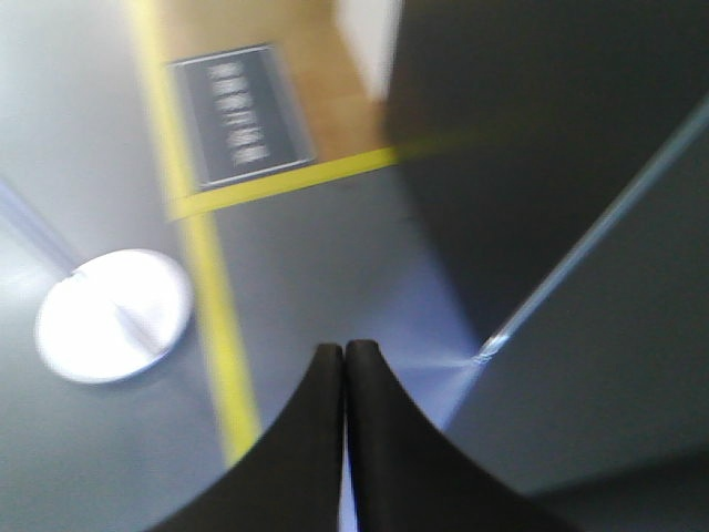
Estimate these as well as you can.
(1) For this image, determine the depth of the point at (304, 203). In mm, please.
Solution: The camera is 1312 millimeters from the point at (304, 203).
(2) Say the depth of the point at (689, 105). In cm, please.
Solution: Maybe 49.0 centimeters.
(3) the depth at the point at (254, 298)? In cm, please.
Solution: Roughly 120.2 centimeters.
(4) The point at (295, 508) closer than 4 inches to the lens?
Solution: Yes
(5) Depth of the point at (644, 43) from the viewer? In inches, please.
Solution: Around 20.9 inches.
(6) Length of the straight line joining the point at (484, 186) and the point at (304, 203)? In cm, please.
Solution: Somewhere around 52.9 centimeters.
